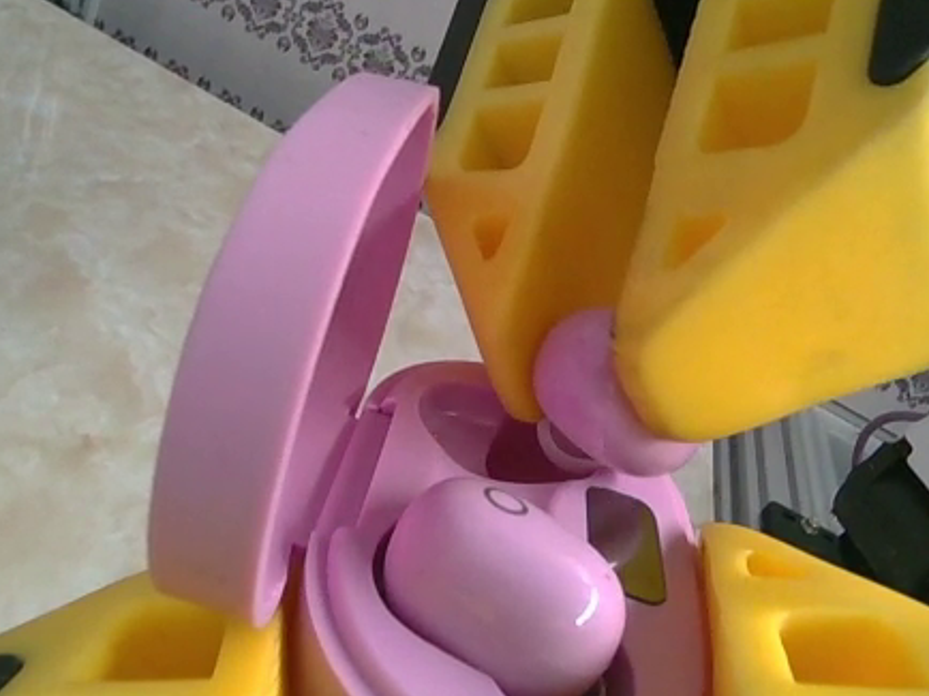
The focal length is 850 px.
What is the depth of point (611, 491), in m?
0.092
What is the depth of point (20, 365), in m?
0.429
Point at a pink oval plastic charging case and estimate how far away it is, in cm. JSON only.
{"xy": [330, 500], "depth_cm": 7.9}
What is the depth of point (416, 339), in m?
0.599
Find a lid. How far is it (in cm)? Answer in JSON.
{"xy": [283, 339], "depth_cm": 6.1}
